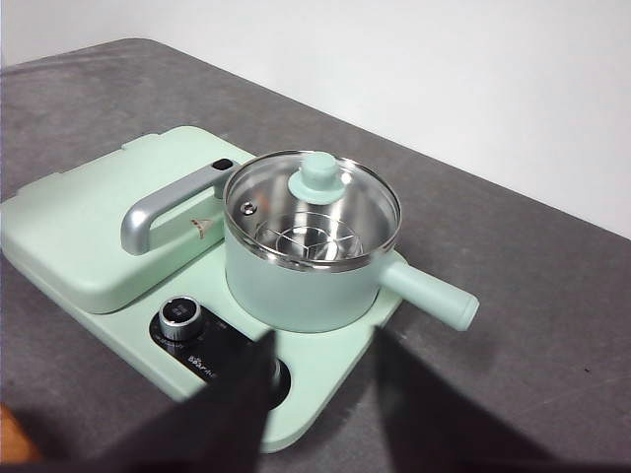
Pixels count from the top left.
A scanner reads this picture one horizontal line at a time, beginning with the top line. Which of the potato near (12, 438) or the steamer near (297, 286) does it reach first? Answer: the steamer
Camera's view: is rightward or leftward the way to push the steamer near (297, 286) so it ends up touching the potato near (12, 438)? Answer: leftward
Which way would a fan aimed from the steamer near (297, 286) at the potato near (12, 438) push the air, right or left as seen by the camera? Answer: left
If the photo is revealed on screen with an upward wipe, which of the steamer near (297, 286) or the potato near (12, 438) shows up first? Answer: the potato
